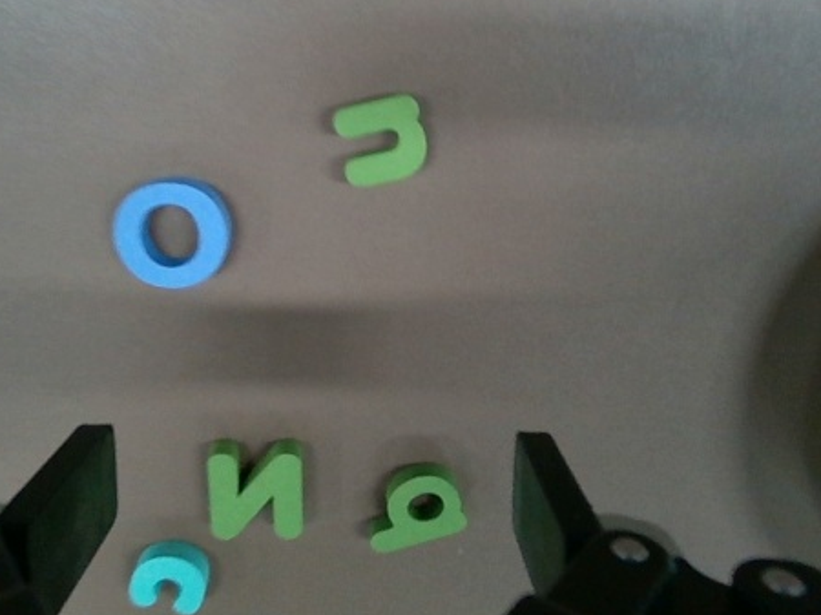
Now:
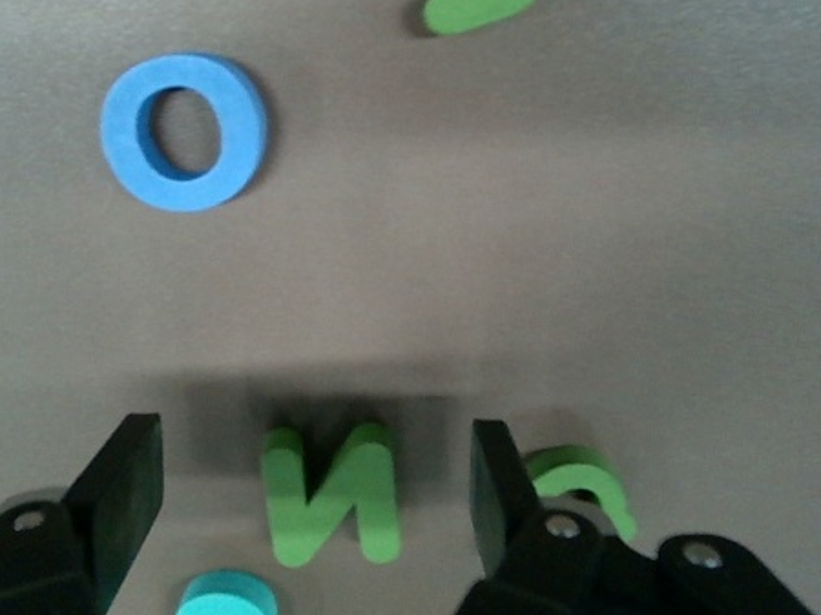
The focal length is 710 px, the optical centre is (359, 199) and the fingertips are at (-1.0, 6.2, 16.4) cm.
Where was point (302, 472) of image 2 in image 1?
[236, 472]
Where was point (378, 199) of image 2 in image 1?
[304, 287]
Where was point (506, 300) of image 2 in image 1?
[389, 361]
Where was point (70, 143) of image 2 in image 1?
[88, 235]
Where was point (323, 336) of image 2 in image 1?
[259, 377]
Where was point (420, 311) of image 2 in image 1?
[329, 364]
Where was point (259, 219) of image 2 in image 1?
[220, 295]
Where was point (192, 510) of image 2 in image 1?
[152, 496]
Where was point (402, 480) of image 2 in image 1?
[307, 482]
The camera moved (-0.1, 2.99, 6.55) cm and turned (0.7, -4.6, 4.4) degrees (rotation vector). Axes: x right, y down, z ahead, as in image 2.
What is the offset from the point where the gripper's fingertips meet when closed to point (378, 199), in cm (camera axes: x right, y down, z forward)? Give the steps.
Same point in image 1: (304, 287)
Lens distortion: small
Without the rotation = (304, 287) rotated by (-0.7, 4.6, -4.4) degrees = (368, 297)
Parallax in y = 297 - 199 = 98 px
Pixels from centre = 297 - 199 = 98 px
Depth = (focal length * move down - pixels from centre * move ahead) / parallax = (710 * 2.99 - 98 * 6.55) / 98 = (2122.9 - 641.9) / 98 = 1481 / 98 = 15.1 cm
Right of the camera = (x - centre x) * depth / focal length = (378 - 359) * 15.1 / 710 = 0.4 cm
Down from the camera = (y - centre y) * depth / focal length = (199 - 199) * 15.1 / 710 = 0.0 cm
Offset = (right, down, depth) - fingertips = (0.4, 0.0, 15.1) - (-1.0, 6.2, 16.4) = (1.4, -6.2, -1.3) cm
If I closed now, would that point be between the fingertips? no
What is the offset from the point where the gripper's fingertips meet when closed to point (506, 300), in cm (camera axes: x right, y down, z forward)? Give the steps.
Same point in image 1: (389, 361)
Lens distortion: small
Without the rotation = (389, 361) rotated by (-0.7, 4.6, -4.4) degrees = (459, 366)
Parallax in y = 366 - 300 = 66 px
Pixels from centre = 366 - 199 = 167 px
Depth = (focal length * move down - pixels from centre * move ahead) / parallax = (710 * 2.99 - 167 * 6.55) / 66 = (2122.9 - 1093.85) / 66 = 1029.05 / 66 = 15.6 cm
Right of the camera = (x - centre x) * depth / focal length = (506 - 359) * 15.6 / 710 = 3.2 cm
Down from the camera = (y - centre y) * depth / focal length = (300 - 199) * 15.6 / 710 = 2.2 cm
Offset = (right, down, depth) - fingertips = (3.2, 2.2, 15.6) - (-1.0, 6.2, 16.4) = (4.2, -4.0, -0.8) cm
If I closed now, would that point be between the fingertips? no
